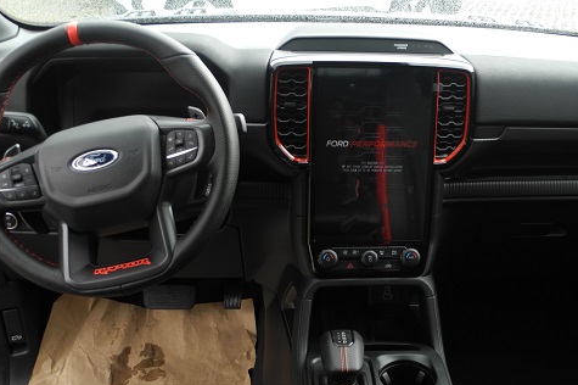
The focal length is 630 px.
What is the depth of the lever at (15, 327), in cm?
116.2
